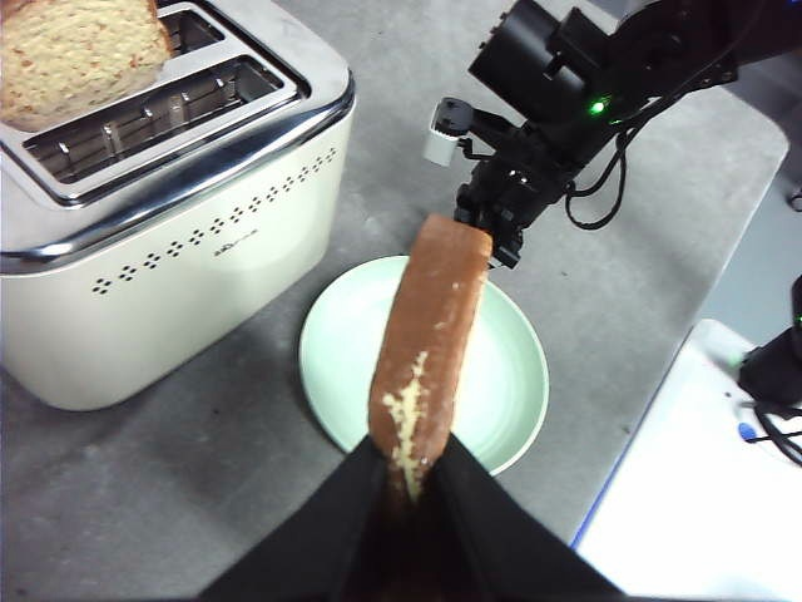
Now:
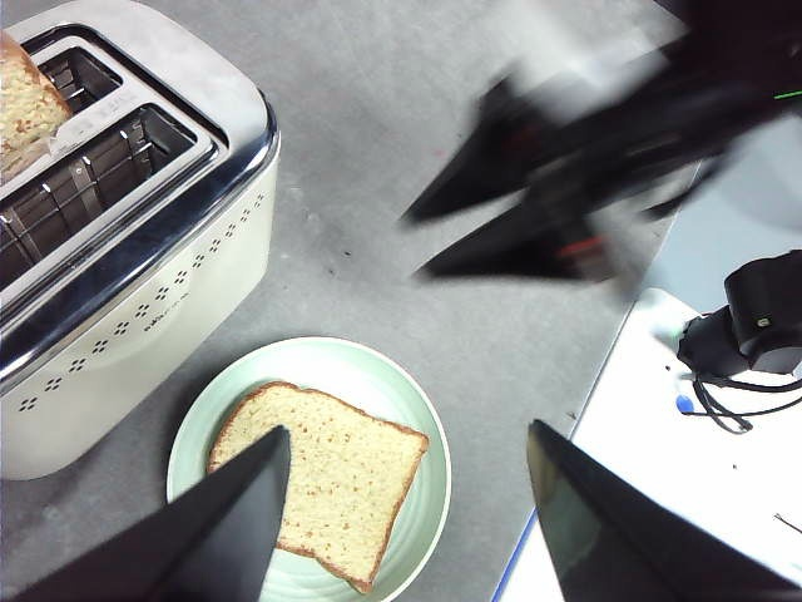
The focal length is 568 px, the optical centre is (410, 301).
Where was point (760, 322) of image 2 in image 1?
out of view
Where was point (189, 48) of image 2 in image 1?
[284, 20]
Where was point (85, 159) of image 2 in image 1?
[184, 96]
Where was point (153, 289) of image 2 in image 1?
[230, 203]
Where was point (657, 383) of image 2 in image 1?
[717, 410]
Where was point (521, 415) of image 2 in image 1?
[572, 423]
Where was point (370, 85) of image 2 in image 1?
[432, 119]
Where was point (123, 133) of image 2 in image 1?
[219, 81]
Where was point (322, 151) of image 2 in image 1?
[385, 167]
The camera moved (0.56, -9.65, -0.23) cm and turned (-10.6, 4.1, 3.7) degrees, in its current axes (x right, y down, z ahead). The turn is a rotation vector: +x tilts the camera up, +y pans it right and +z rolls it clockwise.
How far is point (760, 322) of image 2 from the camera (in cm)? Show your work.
In image 1: out of view, so can't triangulate
Depth by eye ≈ 46.8 cm
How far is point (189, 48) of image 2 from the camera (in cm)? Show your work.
In image 1: (284, 20)
Lens distortion: small
Without the rotation = (284, 20) rotated by (10.6, -4.1, -3.7) degrees = (198, -122)
Disparity in y = -122 - 48 = -170 px
Pixels from centre = -122 - 301 = -423 px
Depth = (focal length × move down - pixels from centre × move ahead) / disparity = (568 × (-9.65) - (-423) × (-0.23)) / (-170) = (-5481.2 - 97.29) / (-170) = -5578.49 / (-170) = 32.8 cm
